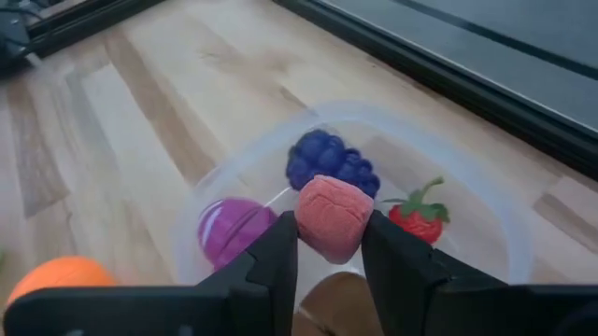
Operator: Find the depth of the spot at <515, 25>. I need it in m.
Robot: 1.644 m
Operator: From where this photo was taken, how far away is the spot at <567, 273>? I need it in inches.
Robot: 7.0 in
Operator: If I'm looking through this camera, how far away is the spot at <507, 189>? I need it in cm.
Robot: 21.3 cm
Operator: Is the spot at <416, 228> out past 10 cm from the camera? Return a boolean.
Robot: true
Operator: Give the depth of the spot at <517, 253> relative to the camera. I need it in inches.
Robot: 7.4 in
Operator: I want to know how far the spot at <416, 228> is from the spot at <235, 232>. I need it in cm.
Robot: 10.4 cm
